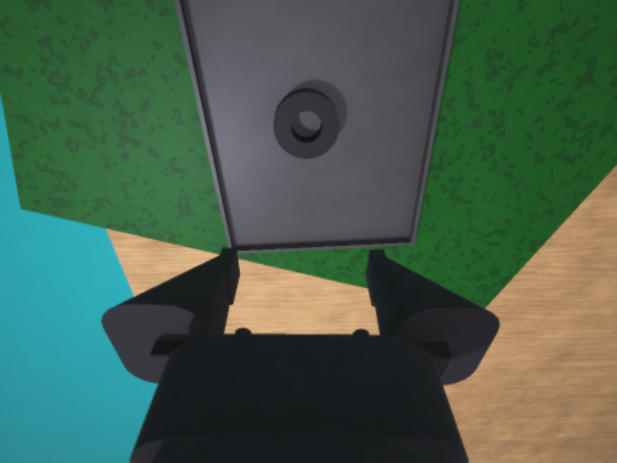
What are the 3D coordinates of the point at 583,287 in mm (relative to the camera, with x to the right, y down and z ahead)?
(432, 88, 518)

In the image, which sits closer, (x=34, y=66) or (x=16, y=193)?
(x=34, y=66)

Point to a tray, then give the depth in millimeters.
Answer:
(369, 93), 338 millimeters

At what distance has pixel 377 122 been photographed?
13.98 inches

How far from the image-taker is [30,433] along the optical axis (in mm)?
2078

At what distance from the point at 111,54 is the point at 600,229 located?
62.7 centimetres

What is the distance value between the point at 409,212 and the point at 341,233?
0.09 m

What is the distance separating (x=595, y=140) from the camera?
0.38 metres

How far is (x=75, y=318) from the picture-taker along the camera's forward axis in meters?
1.50

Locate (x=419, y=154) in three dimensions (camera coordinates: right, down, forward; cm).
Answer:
(12.7, -8.8, 37.8)

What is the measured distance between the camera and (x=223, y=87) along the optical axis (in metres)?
0.33

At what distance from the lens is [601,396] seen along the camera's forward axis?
28.03 inches

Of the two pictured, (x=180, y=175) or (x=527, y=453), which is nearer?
(x=180, y=175)

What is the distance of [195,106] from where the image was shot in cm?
34.2

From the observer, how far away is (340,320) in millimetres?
542

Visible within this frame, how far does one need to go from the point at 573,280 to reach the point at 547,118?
28.6 cm

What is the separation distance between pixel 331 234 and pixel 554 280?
361 millimetres

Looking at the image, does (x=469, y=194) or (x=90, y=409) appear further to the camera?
(x=90, y=409)
